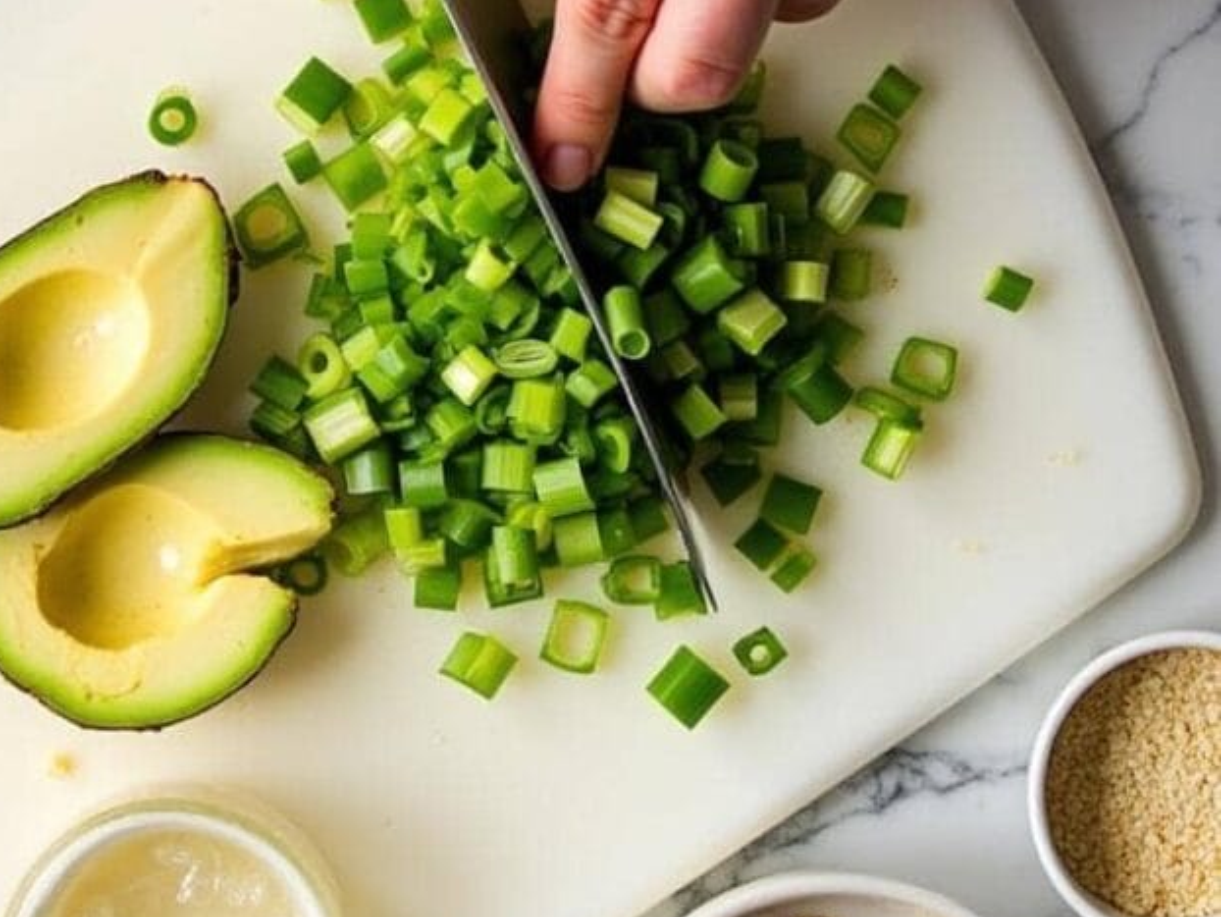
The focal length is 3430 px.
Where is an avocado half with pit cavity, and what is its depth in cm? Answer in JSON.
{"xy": [48, 356], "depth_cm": 85.8}
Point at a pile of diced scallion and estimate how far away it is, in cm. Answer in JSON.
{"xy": [517, 346], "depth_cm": 86.9}
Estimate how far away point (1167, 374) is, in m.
0.89
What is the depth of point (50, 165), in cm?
88.7
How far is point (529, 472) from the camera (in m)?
0.88
